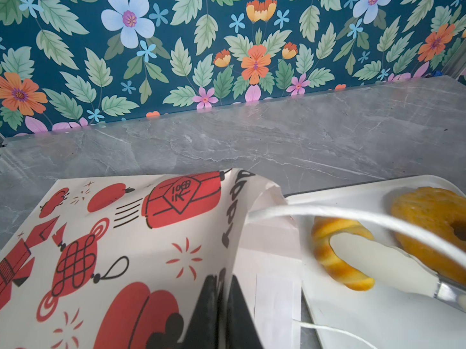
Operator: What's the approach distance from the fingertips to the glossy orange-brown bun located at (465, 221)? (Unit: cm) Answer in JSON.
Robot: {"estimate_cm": 15.8}
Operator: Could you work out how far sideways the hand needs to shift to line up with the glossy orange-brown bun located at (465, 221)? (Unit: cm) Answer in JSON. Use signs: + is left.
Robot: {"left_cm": -32.8}
